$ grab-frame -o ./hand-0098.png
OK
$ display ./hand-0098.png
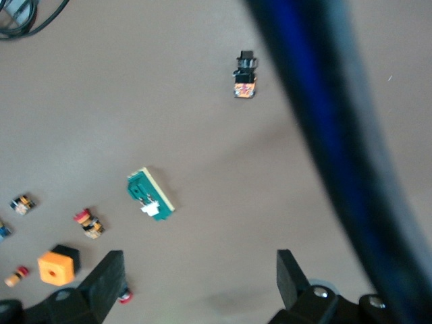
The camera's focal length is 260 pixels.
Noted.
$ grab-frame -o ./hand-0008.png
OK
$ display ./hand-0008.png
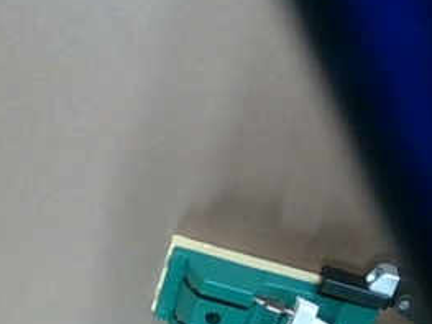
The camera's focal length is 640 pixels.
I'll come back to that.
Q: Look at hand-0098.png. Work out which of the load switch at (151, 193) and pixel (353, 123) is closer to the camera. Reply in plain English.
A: Pixel (353, 123) is in front.
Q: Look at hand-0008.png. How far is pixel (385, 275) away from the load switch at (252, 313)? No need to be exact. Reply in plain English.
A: Looks like 0.07 meters.
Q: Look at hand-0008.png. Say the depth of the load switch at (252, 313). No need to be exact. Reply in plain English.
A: 0.34 meters from the camera.
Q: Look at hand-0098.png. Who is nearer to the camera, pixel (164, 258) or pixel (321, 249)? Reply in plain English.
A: The closer one is pixel (321, 249).
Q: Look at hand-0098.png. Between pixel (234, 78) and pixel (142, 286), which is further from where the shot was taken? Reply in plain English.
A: Farther: pixel (142, 286)
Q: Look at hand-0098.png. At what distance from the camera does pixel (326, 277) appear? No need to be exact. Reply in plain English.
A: Around 0.61 meters.
